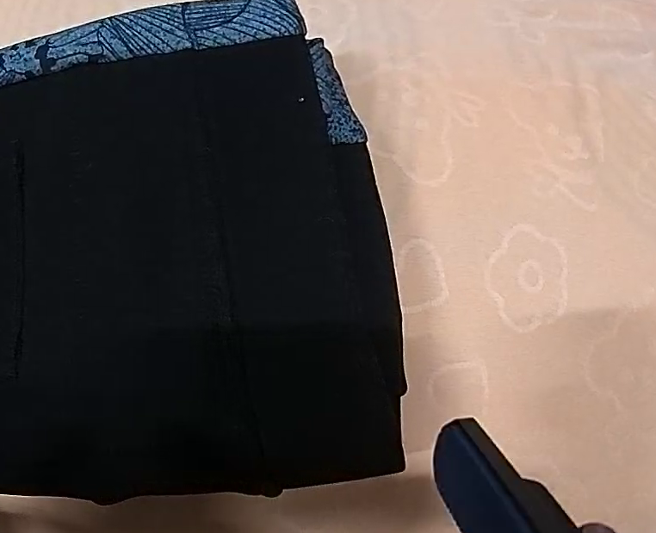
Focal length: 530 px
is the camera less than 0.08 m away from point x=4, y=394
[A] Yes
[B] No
[B]

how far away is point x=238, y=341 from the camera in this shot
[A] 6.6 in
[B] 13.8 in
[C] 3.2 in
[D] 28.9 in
[A]

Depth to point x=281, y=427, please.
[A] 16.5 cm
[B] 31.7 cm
[A]

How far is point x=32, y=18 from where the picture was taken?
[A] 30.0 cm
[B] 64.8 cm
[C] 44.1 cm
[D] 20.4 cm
[A]

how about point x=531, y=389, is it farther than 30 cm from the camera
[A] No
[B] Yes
[A]

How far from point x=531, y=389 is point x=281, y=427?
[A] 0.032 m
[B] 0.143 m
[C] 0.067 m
[B]

